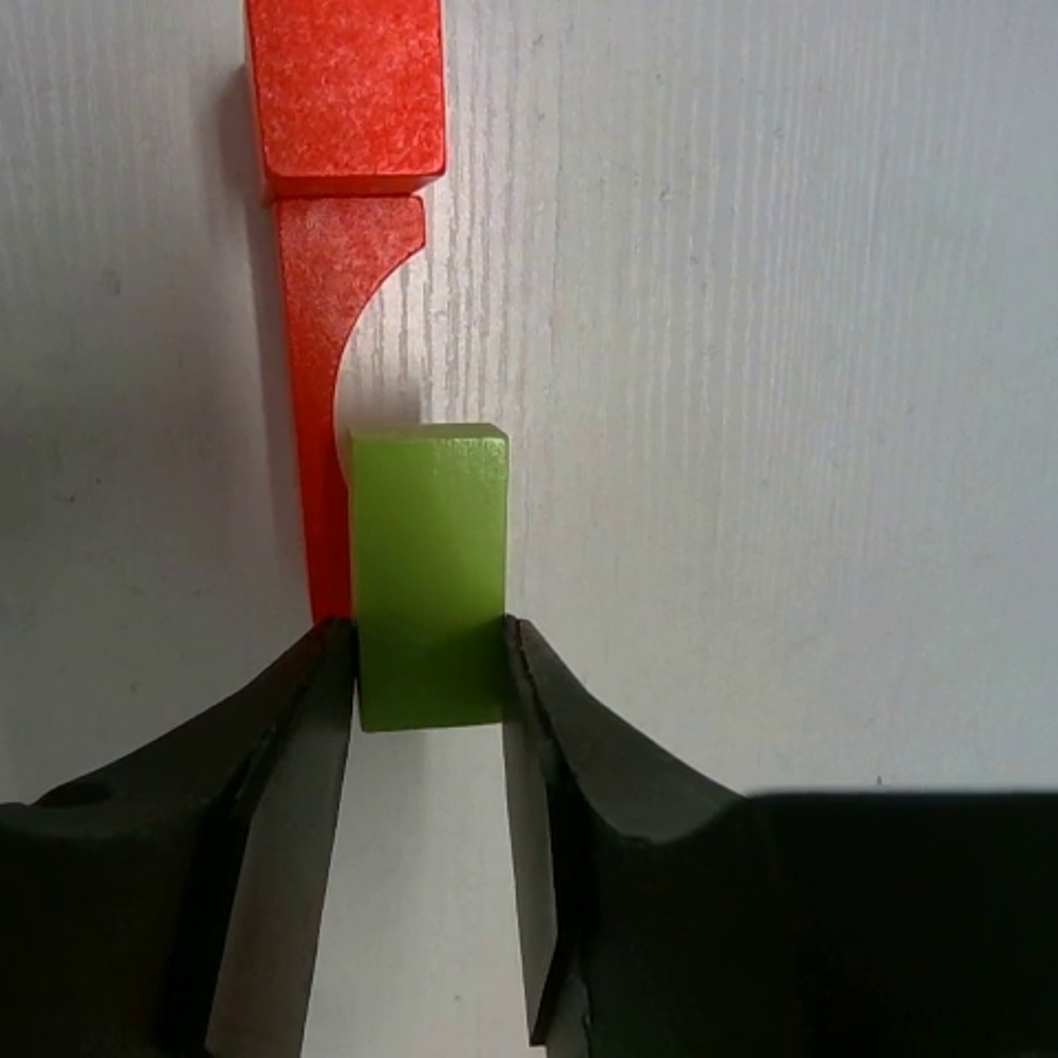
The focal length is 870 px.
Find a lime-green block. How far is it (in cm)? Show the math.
Position in the image: (426, 483)
Opposite edges: (429, 426), (429, 726)
Apparent span = 726 - 426 = 300 px
True span ≈ 5.1 cm
Distance = focal length · true span / apparent span = 870 · 5.1 / 300 = 14.8 cm
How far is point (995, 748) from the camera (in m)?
0.239
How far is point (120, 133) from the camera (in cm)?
14.9
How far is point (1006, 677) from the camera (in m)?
0.232
